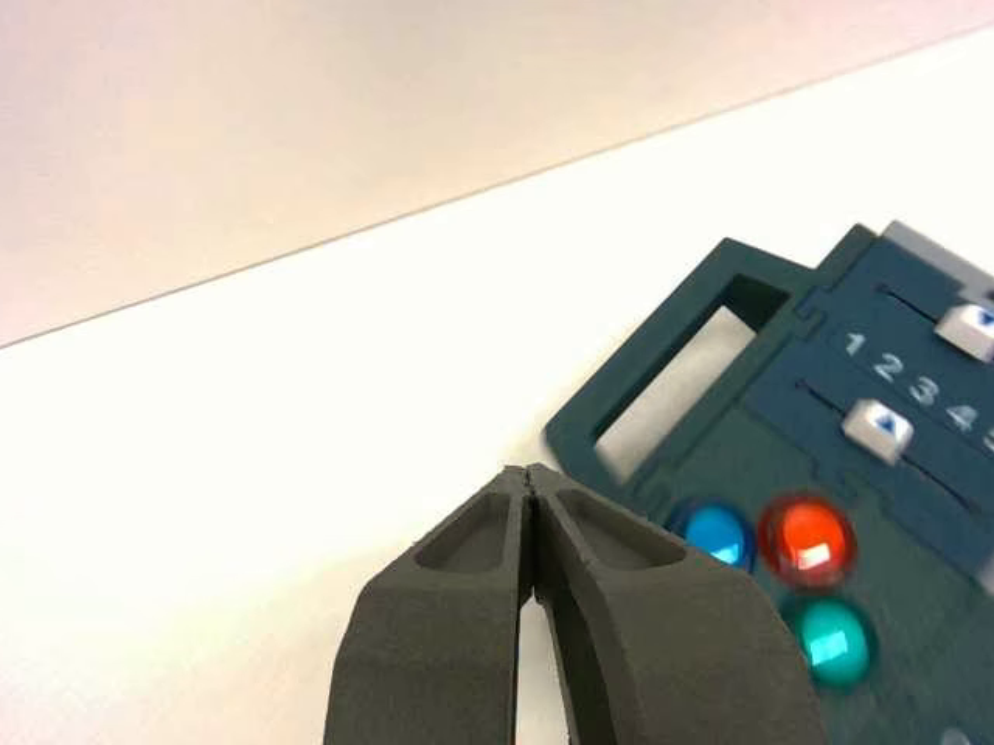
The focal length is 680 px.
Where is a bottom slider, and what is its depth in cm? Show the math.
Location: (878, 427)
Edges: (851, 411), (906, 447)
Apparent span = √((906 − 851)² + (447 − 411)²) = 66 px
Physical span ≈ 2.4 cm
Distance from the camera = focal length × physical span / apparent span = 680 × 2.4 / 66 = 24.7 cm
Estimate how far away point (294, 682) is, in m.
0.33
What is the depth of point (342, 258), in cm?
43.3
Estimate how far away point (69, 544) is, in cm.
37.8
